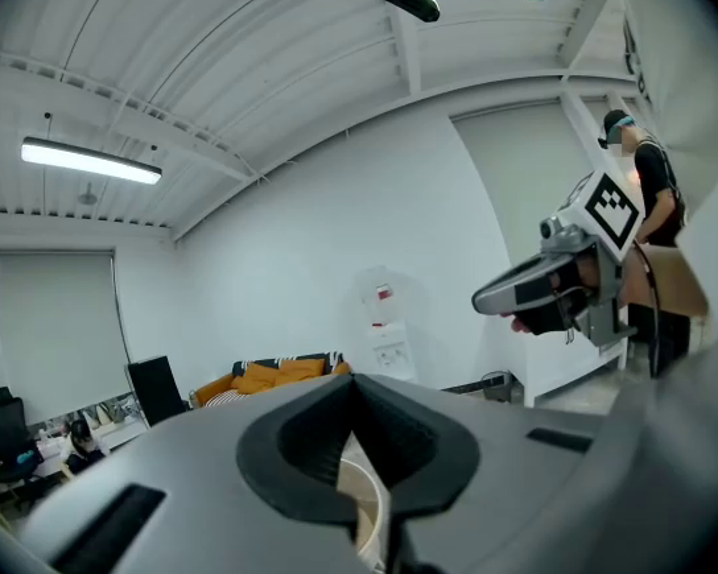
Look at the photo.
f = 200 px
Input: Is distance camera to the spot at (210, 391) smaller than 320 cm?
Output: yes
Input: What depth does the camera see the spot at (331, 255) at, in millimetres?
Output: 1947 mm
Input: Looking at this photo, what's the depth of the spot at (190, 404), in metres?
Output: 2.059 m
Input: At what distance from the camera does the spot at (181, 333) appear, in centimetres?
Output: 250.9 cm
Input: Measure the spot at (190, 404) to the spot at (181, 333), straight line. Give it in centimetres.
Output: 112.8 cm
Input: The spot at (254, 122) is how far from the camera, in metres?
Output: 1.402 m
